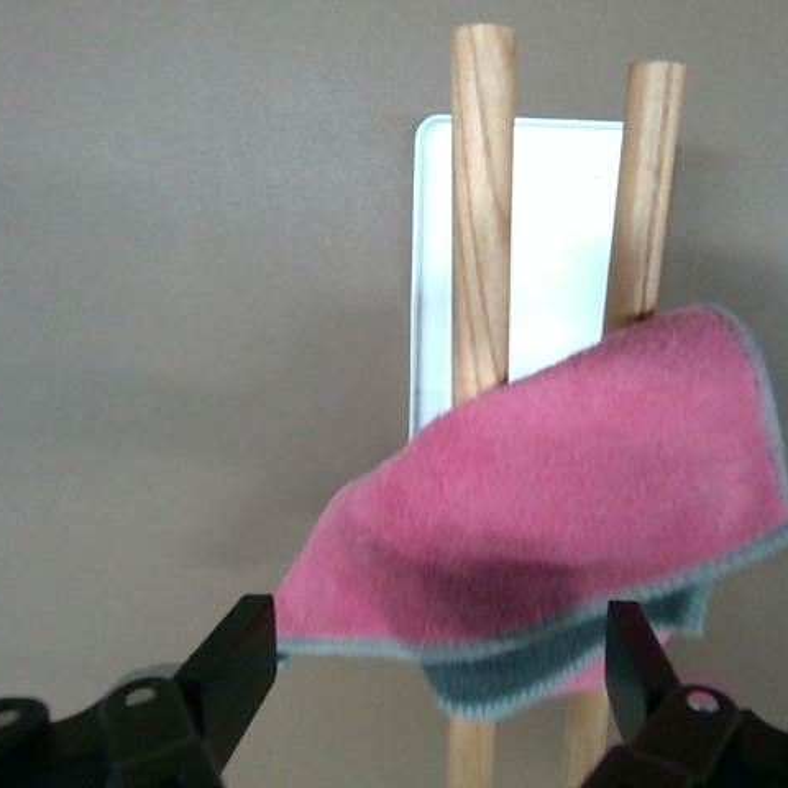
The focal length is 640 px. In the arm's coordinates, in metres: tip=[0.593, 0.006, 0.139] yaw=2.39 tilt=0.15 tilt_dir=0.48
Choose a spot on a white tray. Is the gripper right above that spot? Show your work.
White tray: at (565, 160)
Spot straight below the gripper: (443, 632)
Error right in the picture ≈ 0.042 m
Error up in the picture ≈ 0.135 m
Picture right, in the arm's axes = (cos(yaw), sin(yaw)) = (cos(2.39), sin(2.39)) = (-0.731, 0.683)
Picture up, in the arm's axes = (-sin(yaw), cos(yaw)) = (-0.683, -0.731)
Move = error right × picture right + error up × picture up = 0.042 × (-0.731, 0.683) + 0.135 × (-0.683, -0.731) = (-0.123, -0.070) m
Goal = tip + move = (0.593, 0.006) + (-0.123, -0.070) = (0.470, -0.064) m
Length of the move = √((-0.123)² + (-0.070)²) = 0.142 m
Lined up (within 0.02 m)? 0.142 ≥ 0.02, so no
